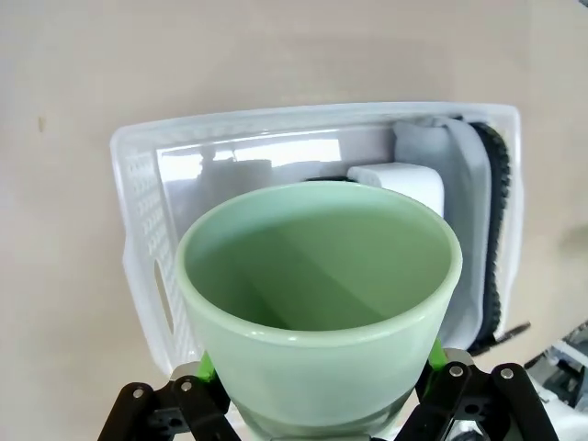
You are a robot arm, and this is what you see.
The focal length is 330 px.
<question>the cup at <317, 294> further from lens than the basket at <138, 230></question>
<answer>no</answer>
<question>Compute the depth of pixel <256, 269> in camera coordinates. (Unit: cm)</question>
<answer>Estimated at 12.0 cm.</answer>
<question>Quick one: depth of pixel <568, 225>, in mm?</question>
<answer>I'd say 413 mm.</answer>
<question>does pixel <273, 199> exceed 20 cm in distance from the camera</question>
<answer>no</answer>
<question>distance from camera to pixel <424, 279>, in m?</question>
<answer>The camera is 0.101 m from pixel <424, 279>.</answer>
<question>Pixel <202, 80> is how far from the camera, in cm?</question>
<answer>22.8 cm.</answer>
